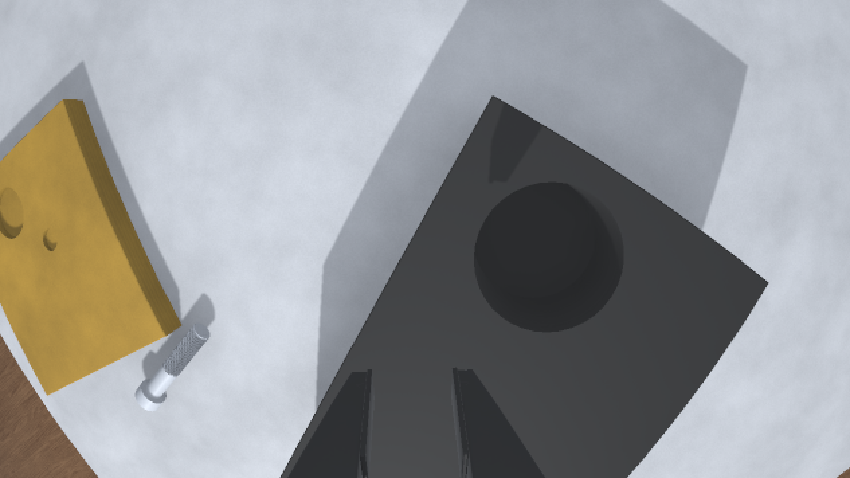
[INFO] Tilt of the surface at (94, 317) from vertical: 90 degrees
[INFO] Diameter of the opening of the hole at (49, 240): 1.4 cm
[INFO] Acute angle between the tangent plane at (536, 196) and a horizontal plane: 0 degrees
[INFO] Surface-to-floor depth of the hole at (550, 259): 4.3 cm
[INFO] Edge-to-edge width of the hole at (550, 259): 5.5 cm
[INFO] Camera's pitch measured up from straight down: 12 degrees
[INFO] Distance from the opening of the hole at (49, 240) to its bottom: 0.3 cm
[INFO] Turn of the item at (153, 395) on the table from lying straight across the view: 45 degrees
